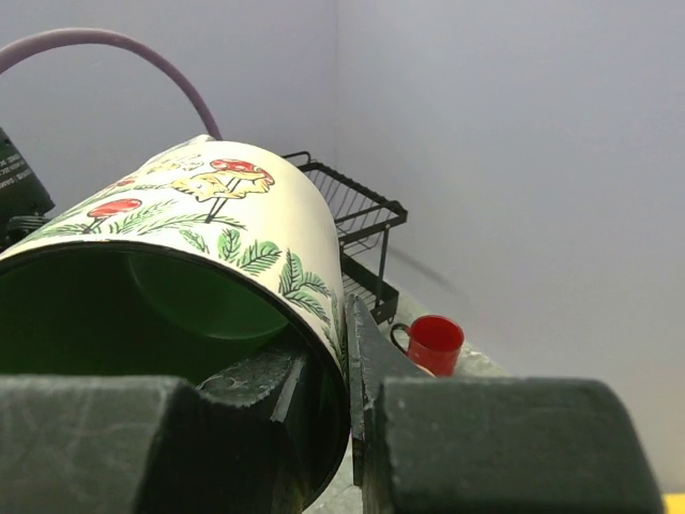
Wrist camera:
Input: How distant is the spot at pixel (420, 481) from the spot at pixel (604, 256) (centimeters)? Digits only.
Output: 62
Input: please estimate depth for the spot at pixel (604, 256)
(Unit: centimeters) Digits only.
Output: 56
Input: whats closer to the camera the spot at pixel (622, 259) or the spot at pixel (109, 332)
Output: spot at pixel (109, 332)
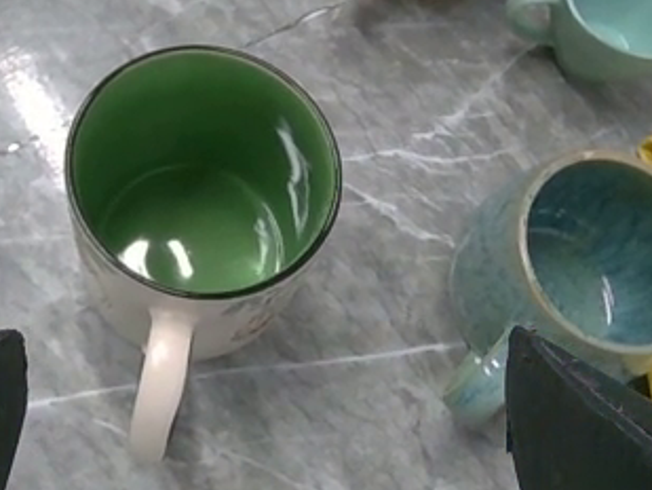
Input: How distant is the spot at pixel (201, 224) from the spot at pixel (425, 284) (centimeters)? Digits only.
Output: 12
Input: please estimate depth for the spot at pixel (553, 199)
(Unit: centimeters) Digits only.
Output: 40
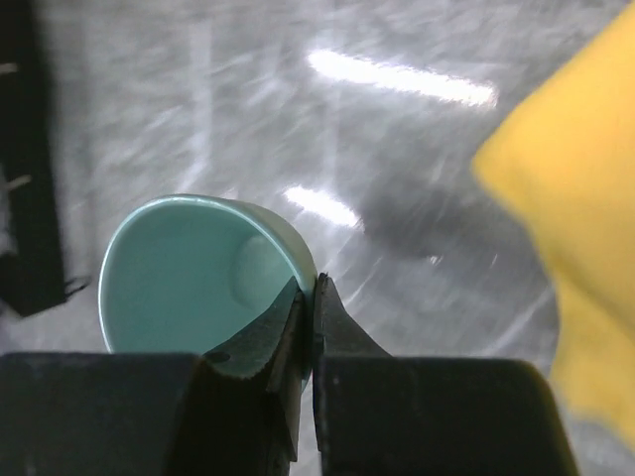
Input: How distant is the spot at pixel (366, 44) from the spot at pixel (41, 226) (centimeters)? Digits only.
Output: 35
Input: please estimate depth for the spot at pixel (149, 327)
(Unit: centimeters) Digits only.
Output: 16
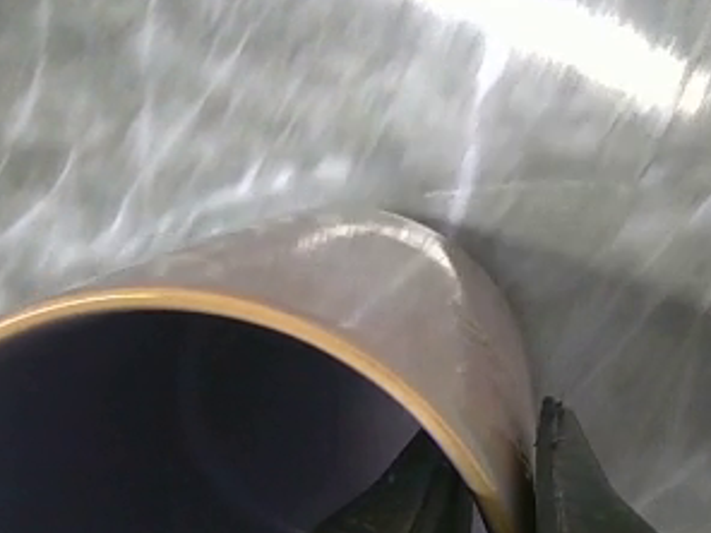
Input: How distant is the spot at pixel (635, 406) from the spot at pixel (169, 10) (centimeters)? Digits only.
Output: 15
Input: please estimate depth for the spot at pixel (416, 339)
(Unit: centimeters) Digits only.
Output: 12
